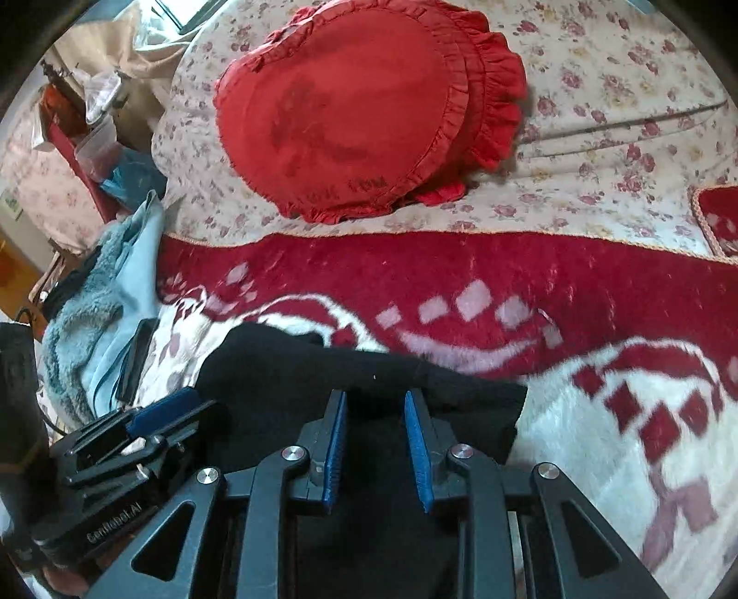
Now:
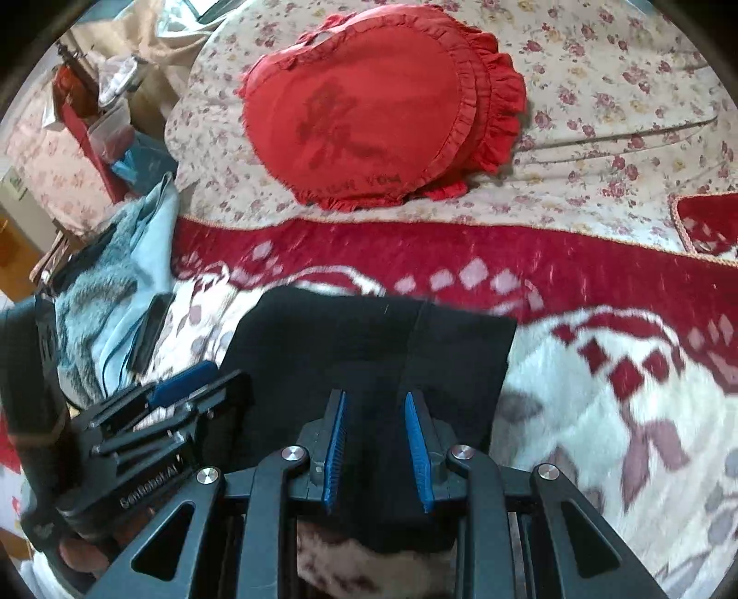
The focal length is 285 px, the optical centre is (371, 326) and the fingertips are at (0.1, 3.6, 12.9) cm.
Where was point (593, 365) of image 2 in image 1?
[622, 420]
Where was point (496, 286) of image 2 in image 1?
[502, 317]
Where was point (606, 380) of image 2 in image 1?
[636, 437]
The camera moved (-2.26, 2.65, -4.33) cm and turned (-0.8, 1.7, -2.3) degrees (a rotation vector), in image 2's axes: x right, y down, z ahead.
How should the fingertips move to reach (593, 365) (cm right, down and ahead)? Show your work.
Same point in image 1: (622, 420)
Lens distortion: too large to triangulate
Depth ≈ 14.7 cm
Right of the camera ≈ 14.9 cm
Down from the camera ≈ 2.6 cm
From the fingertips = (right, down, depth) − fingertips = (14.9, 2.6, 14.7) − (0.1, 3.6, 12.9) = (14.8, -1.0, 1.8) cm
Between the fingers? no
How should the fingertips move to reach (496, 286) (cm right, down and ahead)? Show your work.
Same point in image 1: (502, 317)
Lens distortion: too large to triangulate
Depth ≈ 20.4 cm
Right of the camera ≈ 9.7 cm
Down from the camera ≈ -3.1 cm
From the fingertips = (right, down, depth) − fingertips = (9.7, -3.1, 20.4) − (0.1, 3.6, 12.9) = (9.6, -6.7, 7.5) cm
Between the fingers? no
